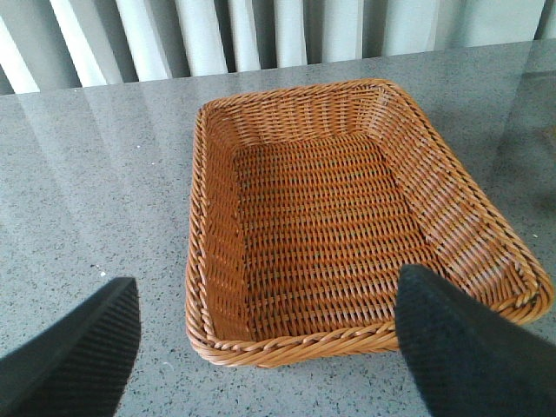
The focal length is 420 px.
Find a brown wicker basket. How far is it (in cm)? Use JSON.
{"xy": [328, 186], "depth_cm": 45.2}
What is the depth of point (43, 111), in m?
0.644
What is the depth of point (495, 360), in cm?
6.8
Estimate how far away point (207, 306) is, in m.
0.283
